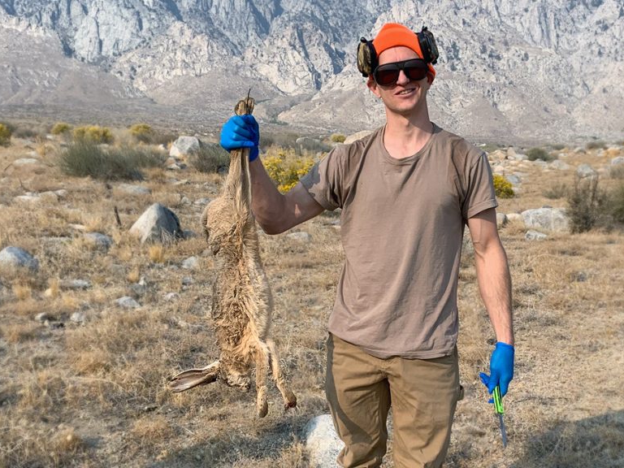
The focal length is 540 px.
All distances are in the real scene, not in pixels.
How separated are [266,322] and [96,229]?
7.15 m

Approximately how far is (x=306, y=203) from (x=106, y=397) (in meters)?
2.74

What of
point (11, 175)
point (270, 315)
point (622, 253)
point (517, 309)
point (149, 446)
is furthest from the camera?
point (11, 175)

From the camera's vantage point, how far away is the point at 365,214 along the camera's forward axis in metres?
2.29

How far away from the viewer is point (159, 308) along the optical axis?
5918mm

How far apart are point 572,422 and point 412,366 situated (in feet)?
8.72

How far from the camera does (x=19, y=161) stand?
48.4 ft

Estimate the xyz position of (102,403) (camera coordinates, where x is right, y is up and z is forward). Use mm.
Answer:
(-1609, -1303, 4060)

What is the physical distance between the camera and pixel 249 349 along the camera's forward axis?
2132 mm

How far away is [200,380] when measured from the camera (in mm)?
2216

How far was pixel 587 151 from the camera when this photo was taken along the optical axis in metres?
34.6

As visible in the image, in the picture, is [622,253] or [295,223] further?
[622,253]

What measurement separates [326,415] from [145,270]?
163 inches

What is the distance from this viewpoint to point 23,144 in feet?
67.6

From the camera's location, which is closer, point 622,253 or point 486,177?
point 486,177

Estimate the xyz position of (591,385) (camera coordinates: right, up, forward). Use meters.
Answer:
(2.40, -1.31, 4.79)

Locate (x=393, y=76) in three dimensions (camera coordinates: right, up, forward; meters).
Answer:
(0.33, 0.63, 2.18)

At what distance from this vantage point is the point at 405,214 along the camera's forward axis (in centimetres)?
220

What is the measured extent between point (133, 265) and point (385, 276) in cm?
566

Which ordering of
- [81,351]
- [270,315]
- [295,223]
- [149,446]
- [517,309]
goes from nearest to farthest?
1. [270,315]
2. [295,223]
3. [149,446]
4. [81,351]
5. [517,309]

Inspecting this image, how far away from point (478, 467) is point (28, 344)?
13.3 ft

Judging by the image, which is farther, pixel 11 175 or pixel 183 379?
pixel 11 175

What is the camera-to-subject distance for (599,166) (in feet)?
79.8
